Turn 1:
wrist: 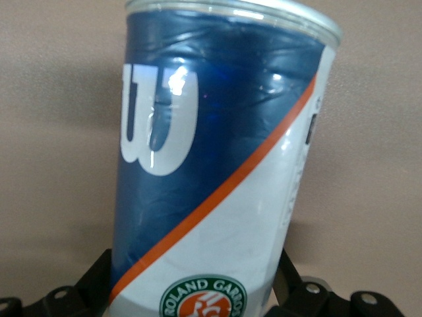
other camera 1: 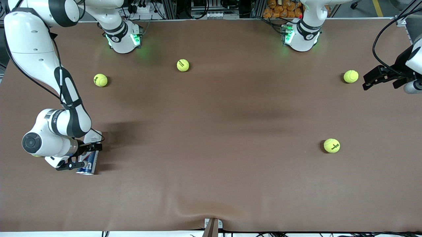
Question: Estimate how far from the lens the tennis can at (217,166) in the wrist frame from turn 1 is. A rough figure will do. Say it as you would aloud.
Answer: Eighty-three millimetres.

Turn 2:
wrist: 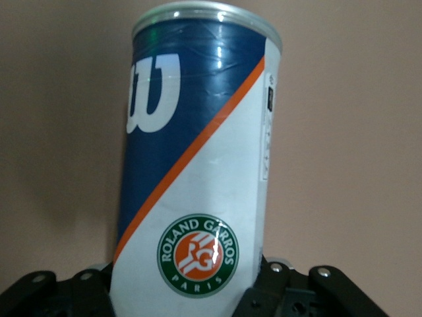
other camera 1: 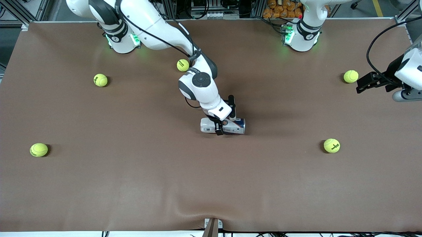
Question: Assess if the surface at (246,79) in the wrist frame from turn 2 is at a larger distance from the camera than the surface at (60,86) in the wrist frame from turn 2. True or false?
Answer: False.

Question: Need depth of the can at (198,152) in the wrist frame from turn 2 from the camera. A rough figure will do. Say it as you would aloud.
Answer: Ninety-five millimetres.

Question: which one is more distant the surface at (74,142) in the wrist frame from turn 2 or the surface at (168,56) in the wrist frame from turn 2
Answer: The surface at (74,142) in the wrist frame from turn 2.

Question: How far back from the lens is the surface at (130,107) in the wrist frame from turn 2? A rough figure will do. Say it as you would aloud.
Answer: One hundred eight millimetres.

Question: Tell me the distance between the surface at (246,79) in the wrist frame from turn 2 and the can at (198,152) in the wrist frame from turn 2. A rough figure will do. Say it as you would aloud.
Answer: Thirty-four millimetres.

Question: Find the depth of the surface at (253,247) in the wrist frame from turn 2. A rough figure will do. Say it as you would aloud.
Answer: One hundred one millimetres.

